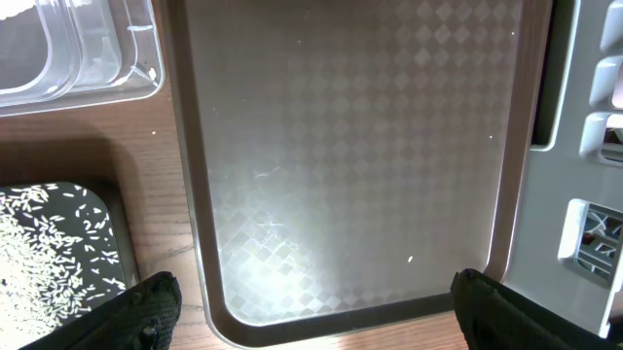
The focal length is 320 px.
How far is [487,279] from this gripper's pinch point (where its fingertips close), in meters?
0.048

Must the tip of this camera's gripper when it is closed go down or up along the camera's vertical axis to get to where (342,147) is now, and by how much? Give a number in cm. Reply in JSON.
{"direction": "up", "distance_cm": 5.7}

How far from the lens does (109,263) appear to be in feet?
0.818

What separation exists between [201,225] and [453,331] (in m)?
0.300

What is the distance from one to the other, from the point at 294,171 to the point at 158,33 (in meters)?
0.138

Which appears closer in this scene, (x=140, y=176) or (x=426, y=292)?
(x=140, y=176)

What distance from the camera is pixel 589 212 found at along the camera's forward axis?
0.837ft

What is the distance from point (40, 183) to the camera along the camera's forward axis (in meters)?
0.223

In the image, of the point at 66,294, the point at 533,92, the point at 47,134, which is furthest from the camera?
the point at 533,92

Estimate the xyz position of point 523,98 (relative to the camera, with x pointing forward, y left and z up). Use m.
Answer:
(0.282, -0.188, 0.069)

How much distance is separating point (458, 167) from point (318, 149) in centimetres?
13.7

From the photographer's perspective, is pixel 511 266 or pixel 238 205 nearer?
pixel 238 205

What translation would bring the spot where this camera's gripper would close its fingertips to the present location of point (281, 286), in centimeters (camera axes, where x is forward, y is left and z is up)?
(19.3, 2.8, -6.8)

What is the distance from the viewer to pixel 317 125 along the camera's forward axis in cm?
25.6

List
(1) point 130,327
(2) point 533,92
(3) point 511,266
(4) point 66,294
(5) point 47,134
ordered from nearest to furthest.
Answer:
(1) point 130,327 → (5) point 47,134 → (4) point 66,294 → (2) point 533,92 → (3) point 511,266

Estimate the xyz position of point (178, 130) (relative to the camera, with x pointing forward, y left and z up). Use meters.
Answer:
(0.228, 0.098, 0.032)

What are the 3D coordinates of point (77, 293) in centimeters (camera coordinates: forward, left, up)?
(24.9, 18.9, -9.4)

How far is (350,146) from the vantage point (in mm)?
266

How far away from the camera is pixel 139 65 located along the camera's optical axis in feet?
0.709

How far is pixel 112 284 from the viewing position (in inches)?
9.99

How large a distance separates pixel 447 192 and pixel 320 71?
0.164 meters

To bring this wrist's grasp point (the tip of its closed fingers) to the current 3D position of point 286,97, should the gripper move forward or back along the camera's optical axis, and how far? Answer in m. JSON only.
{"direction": "forward", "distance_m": 0.149}

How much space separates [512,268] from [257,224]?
0.265 meters

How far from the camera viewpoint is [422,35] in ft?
0.836

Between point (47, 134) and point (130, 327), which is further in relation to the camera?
point (47, 134)

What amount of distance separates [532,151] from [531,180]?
28 millimetres

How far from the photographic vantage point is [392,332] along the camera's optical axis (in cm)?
33.7
